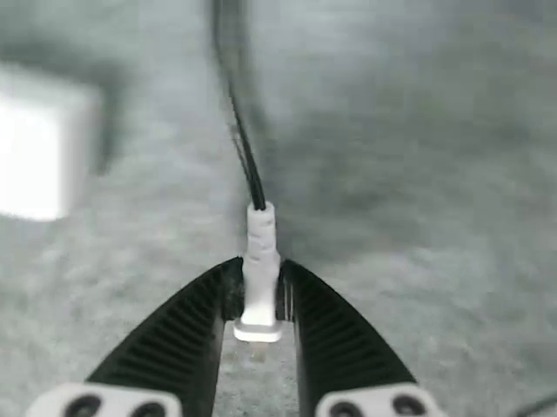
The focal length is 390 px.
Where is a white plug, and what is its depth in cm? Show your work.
Location: (258, 325)
Edges: (257, 210), (257, 341)
Apparent size = 341 − 210 = 131 px
Real size ≈ 4.0 cm
Distance = focal length × real size / apparent size = 390 × 4.0 / 131 = 11.9 cm
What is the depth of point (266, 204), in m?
0.113
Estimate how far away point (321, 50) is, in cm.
8.9
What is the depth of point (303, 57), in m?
0.090
